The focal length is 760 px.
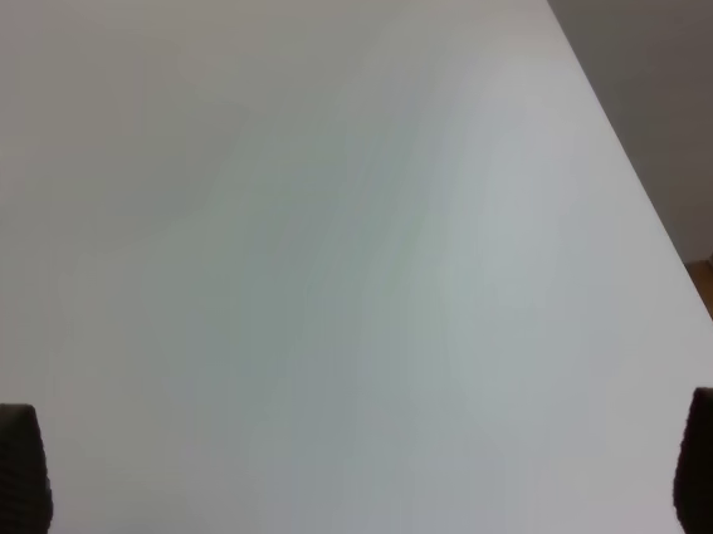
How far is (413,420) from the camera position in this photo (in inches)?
14.58

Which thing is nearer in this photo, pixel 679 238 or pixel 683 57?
pixel 683 57

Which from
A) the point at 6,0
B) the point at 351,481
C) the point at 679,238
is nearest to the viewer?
the point at 351,481

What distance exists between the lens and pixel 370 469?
35.3 cm

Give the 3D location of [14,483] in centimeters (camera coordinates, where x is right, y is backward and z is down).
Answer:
(-4.8, -10.7, 3.0)

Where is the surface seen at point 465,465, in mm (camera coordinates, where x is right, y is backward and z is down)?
(51, -358, 93)

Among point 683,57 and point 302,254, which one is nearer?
point 302,254

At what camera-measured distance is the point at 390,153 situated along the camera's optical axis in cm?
48.6

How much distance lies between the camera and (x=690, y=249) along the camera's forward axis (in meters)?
1.432

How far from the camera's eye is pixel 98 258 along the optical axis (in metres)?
0.412

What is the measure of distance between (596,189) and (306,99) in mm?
196

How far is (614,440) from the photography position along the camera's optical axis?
374 mm

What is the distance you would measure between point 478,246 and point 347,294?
0.086 metres

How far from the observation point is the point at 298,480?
34.6cm

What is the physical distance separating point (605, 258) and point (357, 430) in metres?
0.186

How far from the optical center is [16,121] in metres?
0.469

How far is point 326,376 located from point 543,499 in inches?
4.59

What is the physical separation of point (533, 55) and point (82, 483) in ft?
1.380

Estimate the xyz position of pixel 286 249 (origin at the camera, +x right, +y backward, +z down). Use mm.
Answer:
(-40, -429, -10)

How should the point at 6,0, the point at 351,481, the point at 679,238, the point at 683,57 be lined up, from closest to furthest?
the point at 351,481
the point at 6,0
the point at 683,57
the point at 679,238

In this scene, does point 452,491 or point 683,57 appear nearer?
point 452,491

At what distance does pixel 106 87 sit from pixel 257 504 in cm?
29.6

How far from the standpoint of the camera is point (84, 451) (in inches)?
13.57
